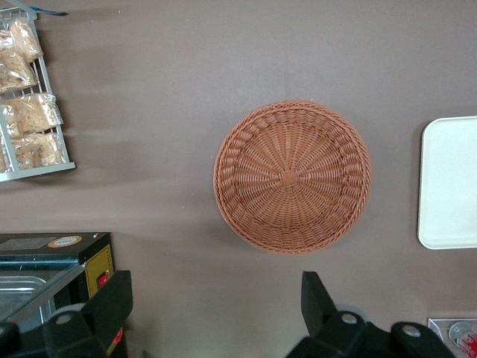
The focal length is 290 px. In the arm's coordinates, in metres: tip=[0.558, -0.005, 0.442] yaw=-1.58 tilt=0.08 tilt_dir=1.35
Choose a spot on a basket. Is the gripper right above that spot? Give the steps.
Basket: pixel (292, 177)
Spot straight below the gripper: (249, 177)
Error right in the image ≈ 0.087 m
Error up in the image ≈ 0.000 m
Image right, in the arm's axes = (cos(yaw), sin(yaw)) = (cos(-1.58), sin(-1.58)) = (-0.009, -1.000)
Image up, in the arm's axes = (-sin(yaw), cos(yaw)) = (1.000, -0.009)
Move = error right · image right + error up · image up = 0.087 · (-0.009, -1.000) + 0.000 · (1.000, -0.009) = (-0.001, -0.087) m
Target = tip + move = (0.558, -0.005) + (-0.001, -0.087) = (0.557, -0.092) m
Distance to move = √((-0.001)² + (-0.087)²) = 0.087 m
Lined up (within 0.02 m)? 0.087 ≥ 0.02, so no
